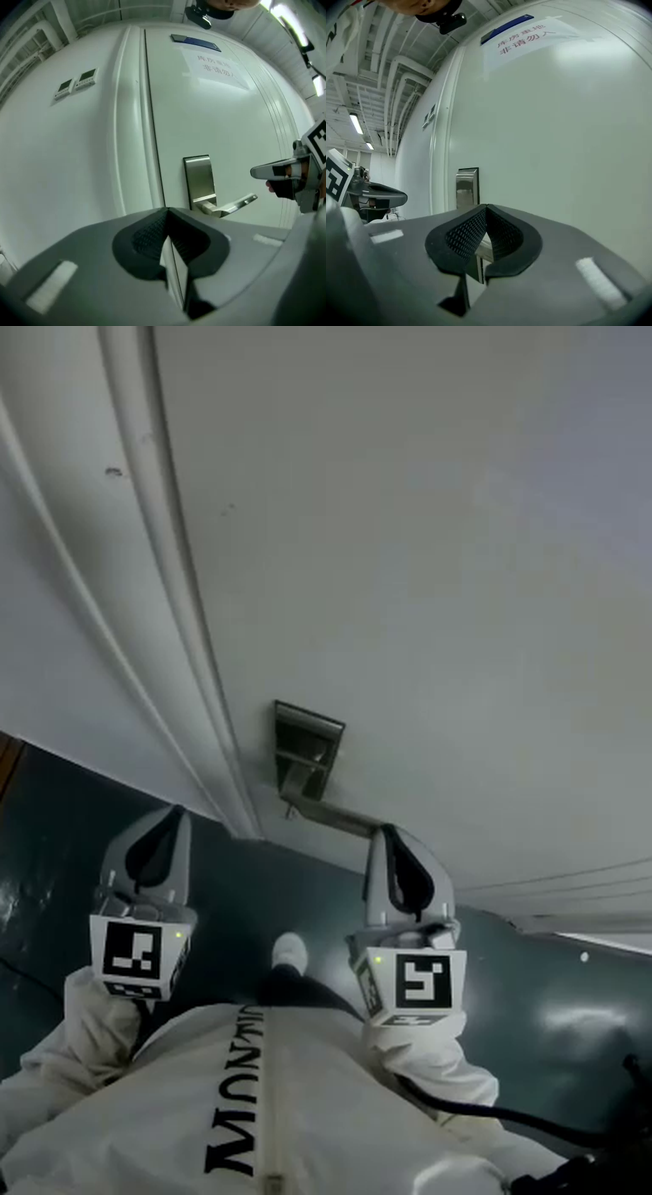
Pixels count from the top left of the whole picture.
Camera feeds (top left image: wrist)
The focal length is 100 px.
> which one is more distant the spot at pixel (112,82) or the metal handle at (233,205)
The farther one is the spot at pixel (112,82).
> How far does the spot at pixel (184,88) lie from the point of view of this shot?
About 9.6in.
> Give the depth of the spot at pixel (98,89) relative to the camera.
Depth: 8.9in.
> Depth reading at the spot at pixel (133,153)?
Roughly 8.3in.
